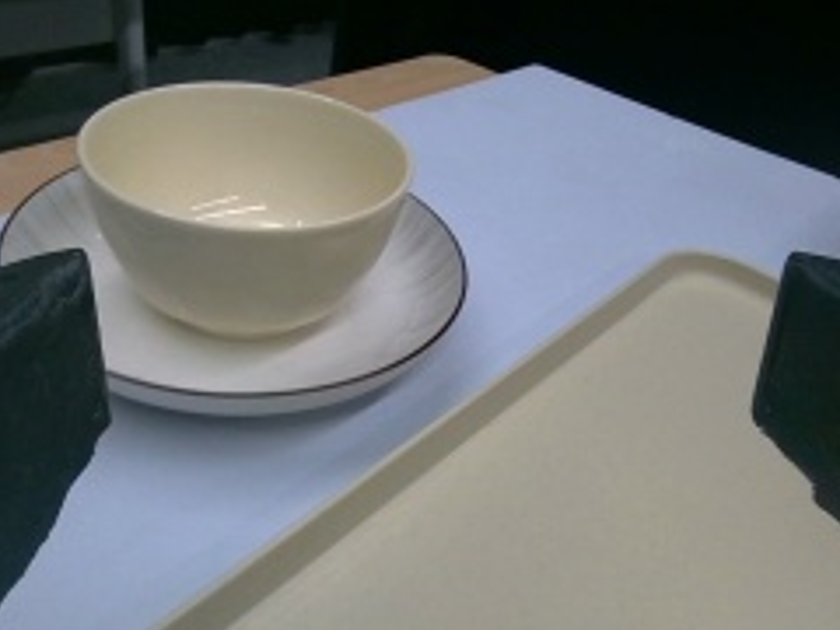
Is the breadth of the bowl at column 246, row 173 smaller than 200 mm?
Yes

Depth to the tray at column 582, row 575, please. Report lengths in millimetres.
230 mm or so.

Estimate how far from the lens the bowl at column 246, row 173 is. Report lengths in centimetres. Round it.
Looks like 34 cm.

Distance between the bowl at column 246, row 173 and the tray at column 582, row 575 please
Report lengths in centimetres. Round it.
I get 21 cm.

